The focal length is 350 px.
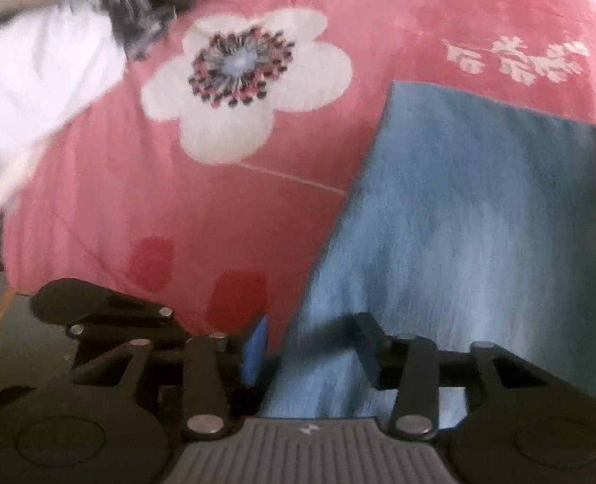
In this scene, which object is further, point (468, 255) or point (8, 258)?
point (8, 258)

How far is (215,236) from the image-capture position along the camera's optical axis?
9.37 inches

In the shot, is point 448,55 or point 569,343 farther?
point 448,55

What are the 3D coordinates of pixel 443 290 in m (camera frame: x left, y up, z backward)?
(-0.060, -0.020, -0.138)

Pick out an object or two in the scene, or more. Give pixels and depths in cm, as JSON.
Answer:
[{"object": "bed", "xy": [123, 210], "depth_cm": 27.2}, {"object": "folded blue garment", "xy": [492, 229], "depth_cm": 14.4}]

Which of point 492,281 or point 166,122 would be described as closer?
point 492,281

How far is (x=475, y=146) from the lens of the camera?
0.564 feet

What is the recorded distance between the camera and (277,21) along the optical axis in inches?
13.15

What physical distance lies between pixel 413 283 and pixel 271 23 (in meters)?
0.33

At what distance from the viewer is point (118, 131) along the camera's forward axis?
0.32 m

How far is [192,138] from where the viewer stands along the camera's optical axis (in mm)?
284

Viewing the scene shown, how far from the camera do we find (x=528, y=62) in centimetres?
23.3

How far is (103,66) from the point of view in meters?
0.37

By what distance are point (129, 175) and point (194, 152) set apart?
6.8 centimetres

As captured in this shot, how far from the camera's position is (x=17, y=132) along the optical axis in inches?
12.75

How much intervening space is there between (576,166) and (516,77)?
4.86 inches

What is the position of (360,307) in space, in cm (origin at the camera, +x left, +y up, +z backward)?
(-2.5, -2.6, -14.0)

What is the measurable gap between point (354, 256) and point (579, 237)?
0.13 meters
